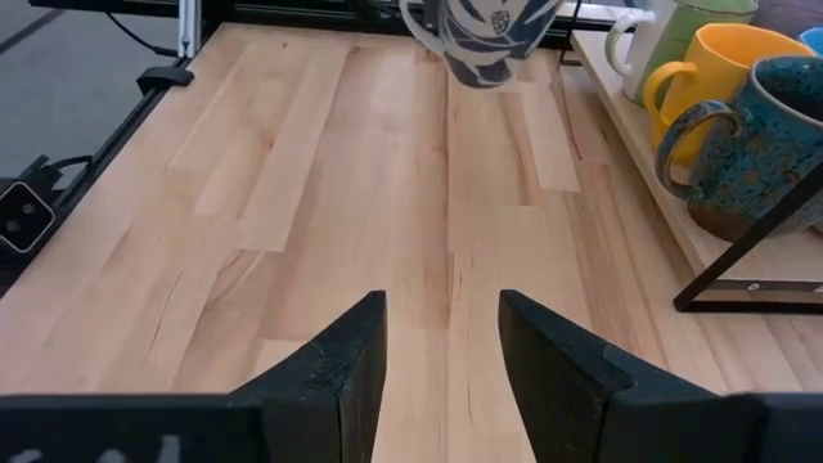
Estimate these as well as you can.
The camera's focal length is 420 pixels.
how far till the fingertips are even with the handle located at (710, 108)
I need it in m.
about 0.178 metres
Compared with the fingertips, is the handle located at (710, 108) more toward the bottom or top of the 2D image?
top
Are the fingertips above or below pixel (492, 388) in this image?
above
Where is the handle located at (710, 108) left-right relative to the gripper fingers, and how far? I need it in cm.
18.1 centimetres right
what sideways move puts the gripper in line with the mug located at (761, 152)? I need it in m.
0.216 metres right
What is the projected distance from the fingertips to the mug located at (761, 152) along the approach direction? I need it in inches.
about 6.7 inches
